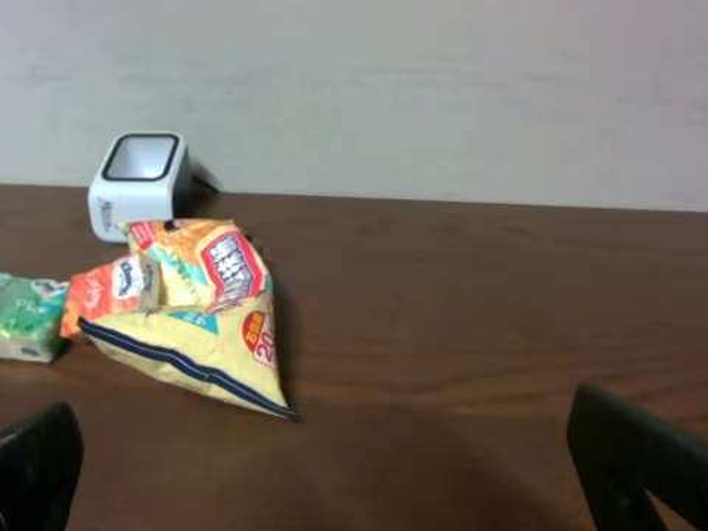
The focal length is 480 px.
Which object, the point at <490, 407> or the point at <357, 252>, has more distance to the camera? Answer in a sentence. The point at <357, 252> is the more distant one.
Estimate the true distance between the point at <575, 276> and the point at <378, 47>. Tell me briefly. About 31.1 cm apart.
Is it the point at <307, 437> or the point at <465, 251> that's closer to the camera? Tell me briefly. Should be the point at <307, 437>.
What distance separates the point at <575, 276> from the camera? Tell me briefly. Depth: 47.1 cm.
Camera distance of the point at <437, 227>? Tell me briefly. Maybe 54.7 cm.
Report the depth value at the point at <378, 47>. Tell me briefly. 51.9 cm, roughly.
